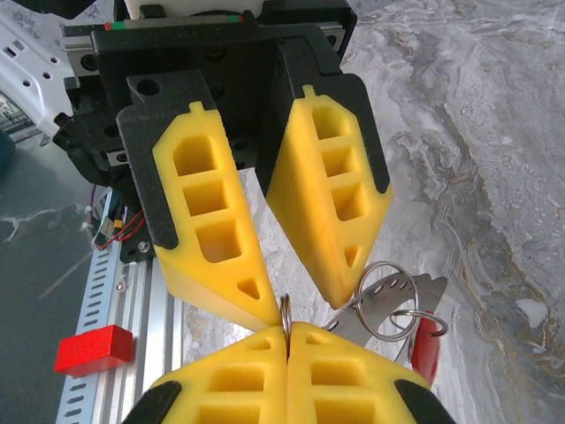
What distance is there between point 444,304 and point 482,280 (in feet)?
0.123

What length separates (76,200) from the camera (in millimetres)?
514

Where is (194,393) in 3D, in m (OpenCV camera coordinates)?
(-0.015, 0.032, 0.061)

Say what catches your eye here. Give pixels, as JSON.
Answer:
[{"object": "flat silvery perforated metal tag", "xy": [434, 288]}, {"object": "thin pale silvery keyring", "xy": [285, 307]}]

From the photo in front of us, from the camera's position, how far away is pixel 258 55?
0.358 ft

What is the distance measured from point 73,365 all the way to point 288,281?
20.9 cm

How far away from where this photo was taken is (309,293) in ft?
1.039

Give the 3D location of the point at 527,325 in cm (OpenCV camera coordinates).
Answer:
(18.0, 8.3, 25.1)

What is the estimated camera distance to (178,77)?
3.80 inches

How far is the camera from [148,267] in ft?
1.302

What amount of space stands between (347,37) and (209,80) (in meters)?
0.058

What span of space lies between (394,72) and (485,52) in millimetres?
112

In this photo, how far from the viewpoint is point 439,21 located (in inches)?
19.86

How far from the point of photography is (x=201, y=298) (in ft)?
0.299

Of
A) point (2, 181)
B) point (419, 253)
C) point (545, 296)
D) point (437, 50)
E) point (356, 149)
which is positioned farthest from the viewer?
point (2, 181)

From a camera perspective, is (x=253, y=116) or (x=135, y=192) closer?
(x=253, y=116)

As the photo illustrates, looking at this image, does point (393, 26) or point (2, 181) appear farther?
point (2, 181)

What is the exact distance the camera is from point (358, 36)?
546 millimetres
